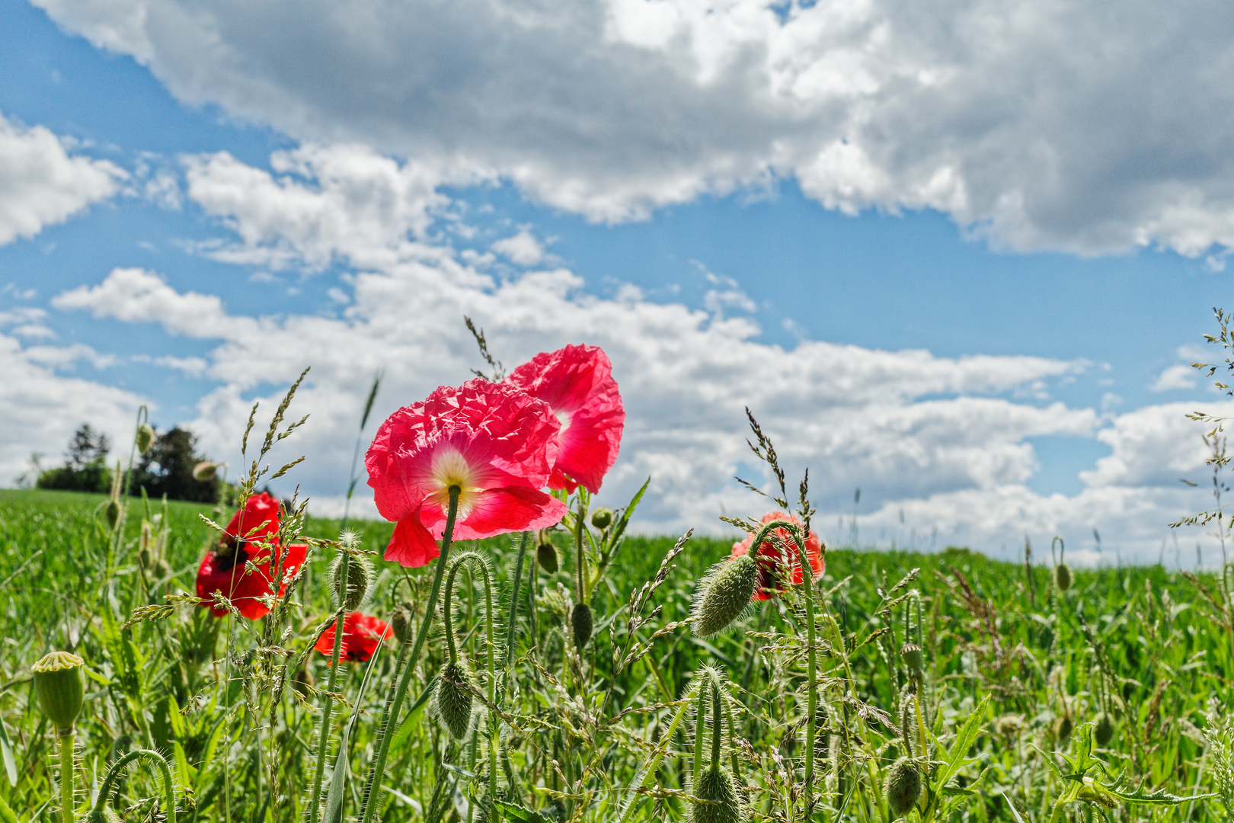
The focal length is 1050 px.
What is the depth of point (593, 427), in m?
0.420
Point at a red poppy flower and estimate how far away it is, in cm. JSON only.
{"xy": [465, 459], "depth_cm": 33.7}
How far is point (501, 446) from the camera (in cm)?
33.7
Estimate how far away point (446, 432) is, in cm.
33.6
